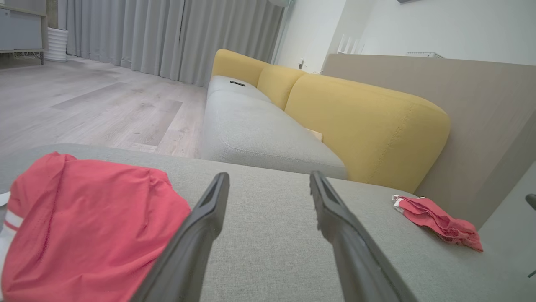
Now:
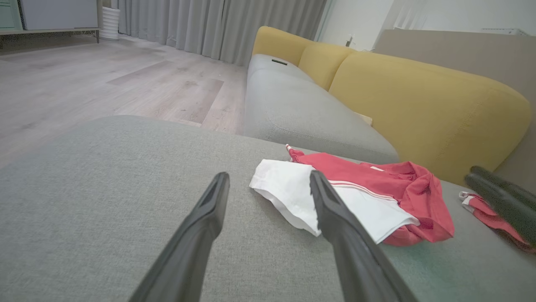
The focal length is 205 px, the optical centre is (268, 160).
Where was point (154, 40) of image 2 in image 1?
[107, 61]
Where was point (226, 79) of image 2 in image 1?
[185, 100]
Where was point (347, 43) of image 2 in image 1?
[300, 66]
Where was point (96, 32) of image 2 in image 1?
[40, 53]
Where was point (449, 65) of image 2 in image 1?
[383, 84]
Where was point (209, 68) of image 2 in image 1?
[167, 89]
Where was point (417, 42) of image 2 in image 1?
[357, 65]
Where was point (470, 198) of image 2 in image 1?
[400, 200]
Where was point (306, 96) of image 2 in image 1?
[260, 115]
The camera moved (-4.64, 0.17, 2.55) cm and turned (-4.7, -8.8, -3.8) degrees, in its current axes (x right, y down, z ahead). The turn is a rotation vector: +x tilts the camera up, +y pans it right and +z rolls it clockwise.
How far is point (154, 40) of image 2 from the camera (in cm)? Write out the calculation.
Match in image 1: (107, 61)
Lens distortion: too large to triangulate
Depth ≈ 312.7 cm
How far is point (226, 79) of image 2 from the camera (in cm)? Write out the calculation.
Match in image 1: (185, 100)
Lens distortion: small
Corrected for the turn = (185, 100) rotated by (4.7, 8.8, 3.8) degrees = (223, 80)
Disparity in x = 223 − 226 = -3 px, too small to triangulate
Depth ≈ 233.2 cm
